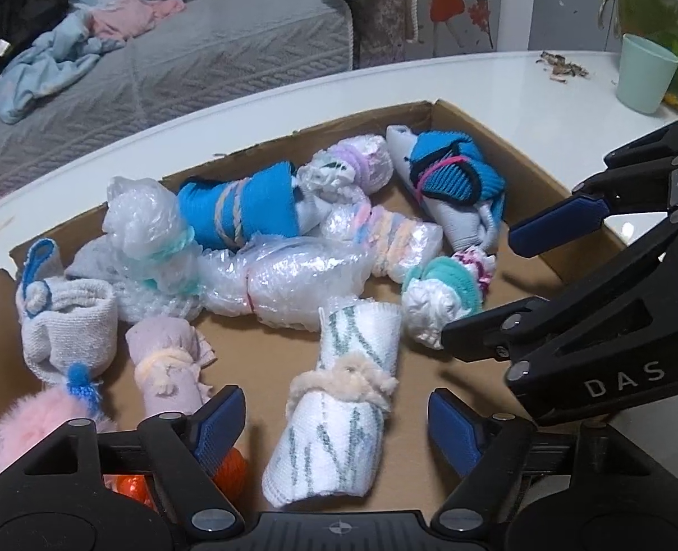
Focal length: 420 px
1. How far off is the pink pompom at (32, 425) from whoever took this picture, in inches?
Somewhere near 4.9 in.
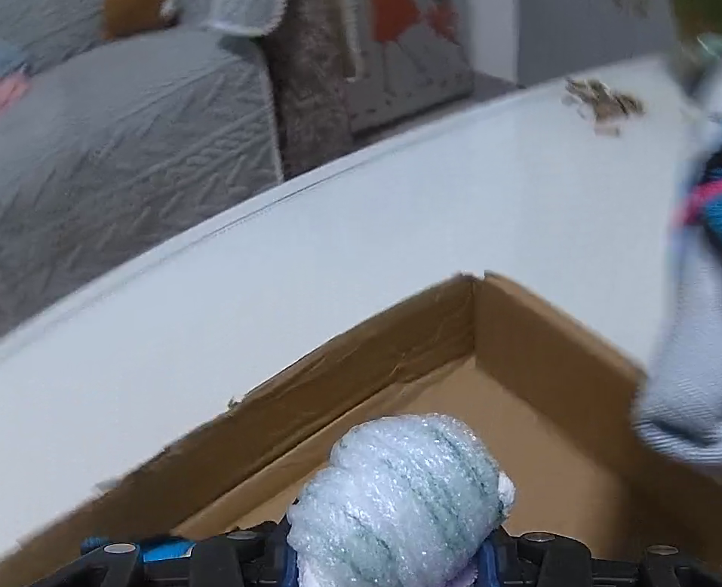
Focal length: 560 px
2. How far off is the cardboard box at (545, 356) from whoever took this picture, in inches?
Somewhere near 7.1 in.
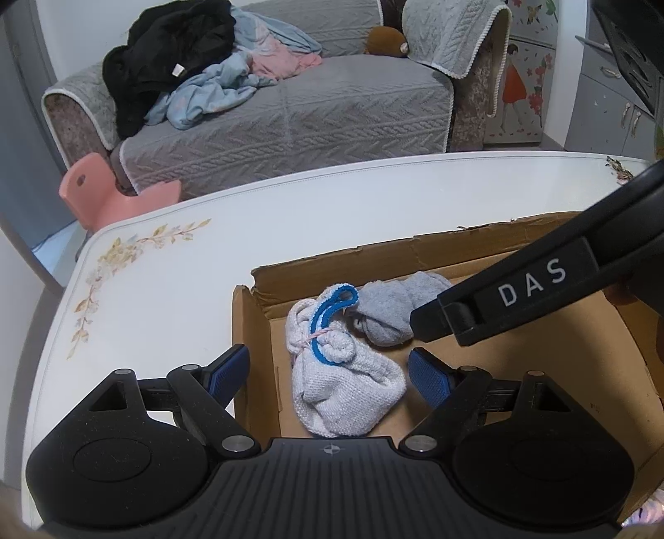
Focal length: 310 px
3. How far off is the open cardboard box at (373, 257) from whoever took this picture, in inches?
Somewhere near 8.2 in.
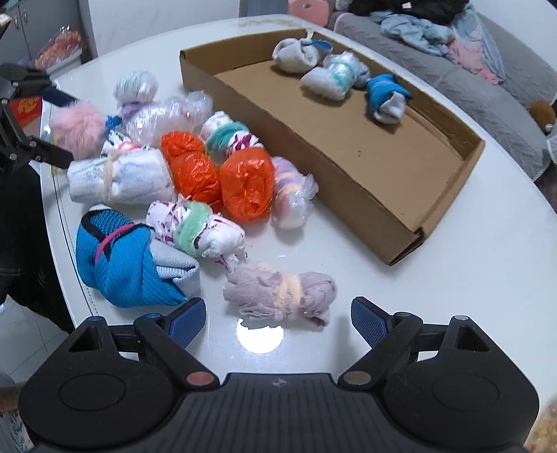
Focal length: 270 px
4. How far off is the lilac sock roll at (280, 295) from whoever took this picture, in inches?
Somewhere near 4.7 in.
